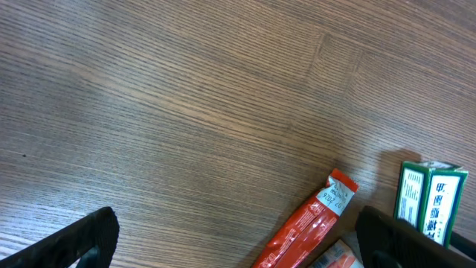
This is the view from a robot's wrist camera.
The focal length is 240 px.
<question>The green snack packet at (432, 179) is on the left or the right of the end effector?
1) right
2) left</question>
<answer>1) right</answer>
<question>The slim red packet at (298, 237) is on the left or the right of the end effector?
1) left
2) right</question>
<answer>2) right</answer>
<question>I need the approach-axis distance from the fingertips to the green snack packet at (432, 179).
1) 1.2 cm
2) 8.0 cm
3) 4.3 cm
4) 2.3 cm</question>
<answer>2) 8.0 cm</answer>
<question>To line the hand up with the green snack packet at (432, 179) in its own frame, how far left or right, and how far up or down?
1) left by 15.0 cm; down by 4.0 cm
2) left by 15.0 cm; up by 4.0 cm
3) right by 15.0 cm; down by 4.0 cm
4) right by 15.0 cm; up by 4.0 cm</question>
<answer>3) right by 15.0 cm; down by 4.0 cm</answer>
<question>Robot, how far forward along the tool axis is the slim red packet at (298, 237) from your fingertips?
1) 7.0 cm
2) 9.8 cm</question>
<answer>1) 7.0 cm</answer>
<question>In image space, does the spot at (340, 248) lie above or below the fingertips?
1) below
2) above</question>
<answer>1) below</answer>
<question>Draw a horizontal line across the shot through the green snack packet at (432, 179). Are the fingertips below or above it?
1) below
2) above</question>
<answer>1) below</answer>
